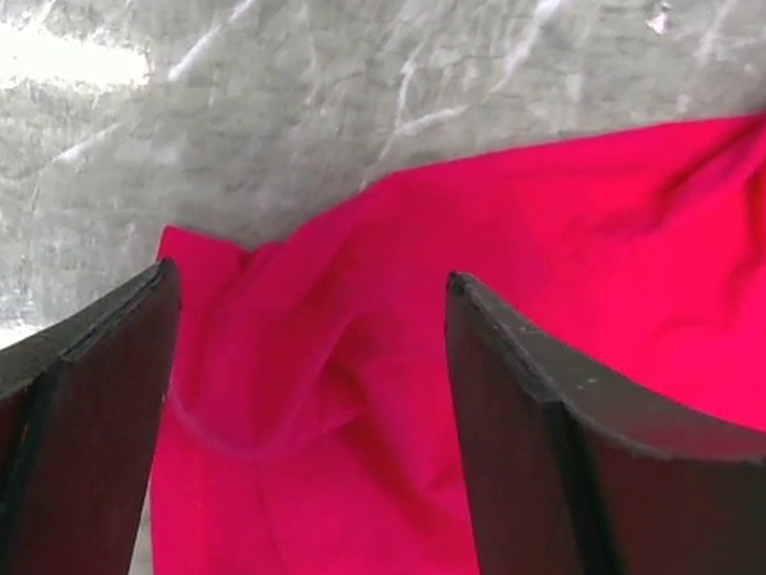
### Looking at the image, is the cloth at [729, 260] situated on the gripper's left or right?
Right.

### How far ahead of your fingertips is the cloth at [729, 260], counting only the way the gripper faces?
9.4 centimetres.

